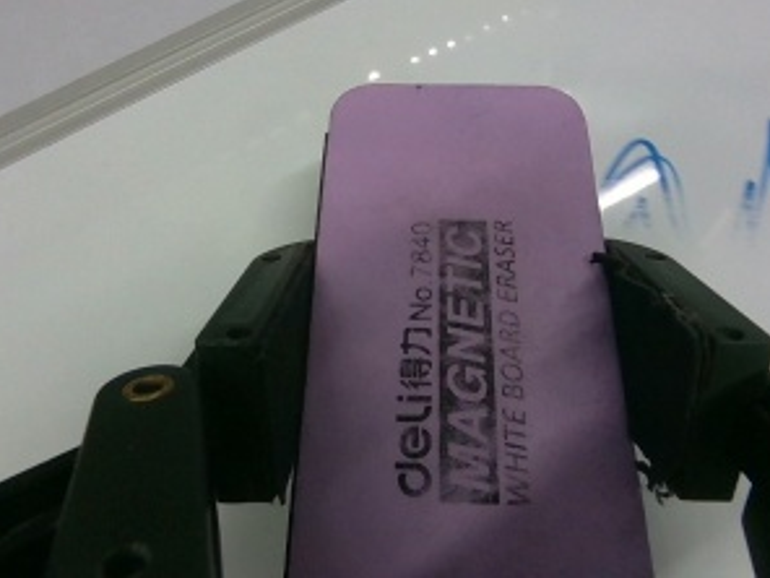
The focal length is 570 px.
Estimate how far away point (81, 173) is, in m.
0.152
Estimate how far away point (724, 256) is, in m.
0.124
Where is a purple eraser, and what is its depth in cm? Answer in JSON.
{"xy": [466, 472], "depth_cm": 7.5}
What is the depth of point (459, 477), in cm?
7.5
